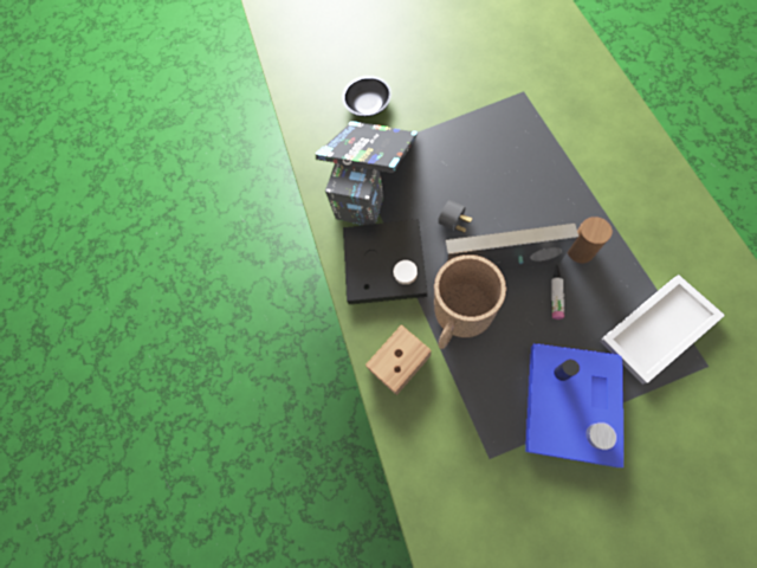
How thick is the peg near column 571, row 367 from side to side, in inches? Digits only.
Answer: 0.9
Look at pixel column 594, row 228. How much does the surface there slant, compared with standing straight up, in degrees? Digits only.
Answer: 90
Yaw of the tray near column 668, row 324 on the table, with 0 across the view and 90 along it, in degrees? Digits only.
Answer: 37
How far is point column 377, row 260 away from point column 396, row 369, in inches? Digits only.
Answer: 7.1
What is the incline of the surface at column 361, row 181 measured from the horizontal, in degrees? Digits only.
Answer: 0
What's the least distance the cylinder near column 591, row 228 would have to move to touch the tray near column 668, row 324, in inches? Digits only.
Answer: 4.0
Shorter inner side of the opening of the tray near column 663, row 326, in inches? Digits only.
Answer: 2.5
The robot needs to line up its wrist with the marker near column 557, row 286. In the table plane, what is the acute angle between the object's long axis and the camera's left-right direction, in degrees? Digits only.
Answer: 84
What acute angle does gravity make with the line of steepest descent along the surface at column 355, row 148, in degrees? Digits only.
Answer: 56
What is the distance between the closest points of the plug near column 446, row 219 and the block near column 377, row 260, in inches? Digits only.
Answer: 1.2
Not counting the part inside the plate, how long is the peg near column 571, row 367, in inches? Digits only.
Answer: 1.9
